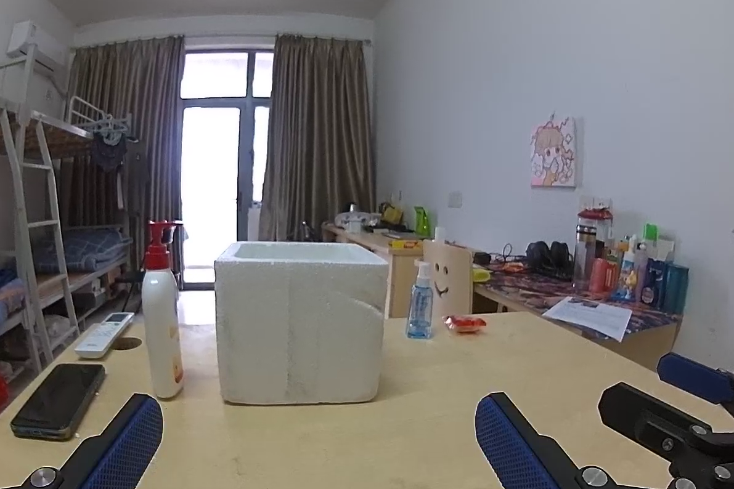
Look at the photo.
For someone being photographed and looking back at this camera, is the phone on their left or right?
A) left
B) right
B)
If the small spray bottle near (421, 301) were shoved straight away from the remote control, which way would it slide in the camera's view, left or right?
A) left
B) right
B)
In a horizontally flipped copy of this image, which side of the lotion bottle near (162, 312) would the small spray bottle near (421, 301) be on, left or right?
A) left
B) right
A)
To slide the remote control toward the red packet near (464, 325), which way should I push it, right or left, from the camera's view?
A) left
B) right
B)
